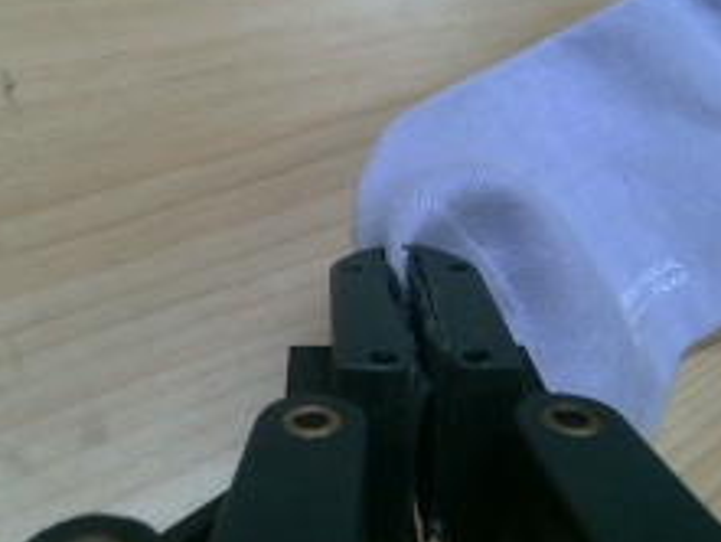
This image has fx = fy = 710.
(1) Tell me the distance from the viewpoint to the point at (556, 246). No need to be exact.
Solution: 12cm.
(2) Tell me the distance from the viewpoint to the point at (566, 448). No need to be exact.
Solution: 7cm.
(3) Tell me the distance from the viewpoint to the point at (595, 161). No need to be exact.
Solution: 17cm.
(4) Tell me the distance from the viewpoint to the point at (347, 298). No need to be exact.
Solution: 9cm.
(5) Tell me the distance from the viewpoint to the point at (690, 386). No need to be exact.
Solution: 18cm.
